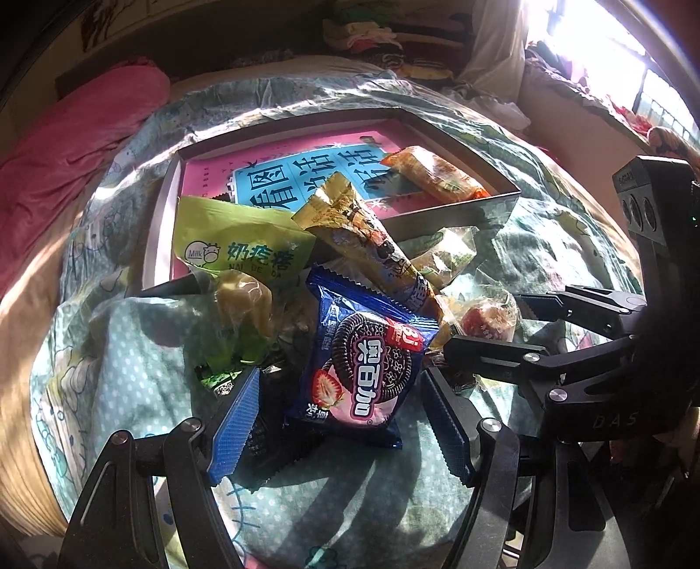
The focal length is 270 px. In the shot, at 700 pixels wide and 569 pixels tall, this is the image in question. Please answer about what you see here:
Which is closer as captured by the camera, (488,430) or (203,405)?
(488,430)

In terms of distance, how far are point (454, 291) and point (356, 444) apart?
4.74 inches

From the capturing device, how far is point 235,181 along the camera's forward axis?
9.45 inches

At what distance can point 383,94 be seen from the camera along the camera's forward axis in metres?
0.480

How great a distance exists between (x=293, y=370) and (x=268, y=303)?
37 millimetres

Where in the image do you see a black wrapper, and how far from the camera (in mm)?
(271,433), 107 mm

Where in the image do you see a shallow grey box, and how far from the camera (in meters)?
(455, 210), 0.175 meters

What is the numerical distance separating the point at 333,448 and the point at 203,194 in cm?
24.8

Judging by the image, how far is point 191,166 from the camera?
25.2cm

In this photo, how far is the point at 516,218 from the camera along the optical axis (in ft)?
0.739

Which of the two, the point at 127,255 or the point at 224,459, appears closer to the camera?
the point at 224,459

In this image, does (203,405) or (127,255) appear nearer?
(203,405)

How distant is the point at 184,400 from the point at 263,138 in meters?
0.299

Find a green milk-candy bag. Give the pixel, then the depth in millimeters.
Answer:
(236, 249), 130 millimeters

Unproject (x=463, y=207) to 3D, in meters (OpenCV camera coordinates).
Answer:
(0.086, -0.067, 0.176)

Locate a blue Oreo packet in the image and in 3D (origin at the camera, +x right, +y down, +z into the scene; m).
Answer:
[362, 367], at (0.007, 0.028, 0.109)

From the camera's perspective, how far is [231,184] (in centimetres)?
23.6

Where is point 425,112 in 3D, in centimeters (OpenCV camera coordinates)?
(15.9, -37.0, 42.4)

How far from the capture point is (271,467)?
11.0cm

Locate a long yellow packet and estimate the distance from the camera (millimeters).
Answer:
[367,244], 127 millimeters

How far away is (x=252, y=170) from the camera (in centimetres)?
25.0

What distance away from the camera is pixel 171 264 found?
0.578ft
